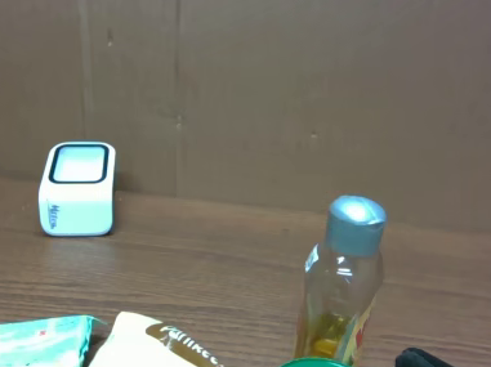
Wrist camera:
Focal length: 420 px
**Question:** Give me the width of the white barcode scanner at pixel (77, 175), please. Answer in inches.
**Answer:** about 3.5in

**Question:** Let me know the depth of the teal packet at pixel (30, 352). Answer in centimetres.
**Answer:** about 31.2cm

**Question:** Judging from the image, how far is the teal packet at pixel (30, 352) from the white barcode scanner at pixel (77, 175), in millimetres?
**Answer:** about 264mm

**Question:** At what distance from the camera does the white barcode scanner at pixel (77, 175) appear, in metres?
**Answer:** about 0.526m

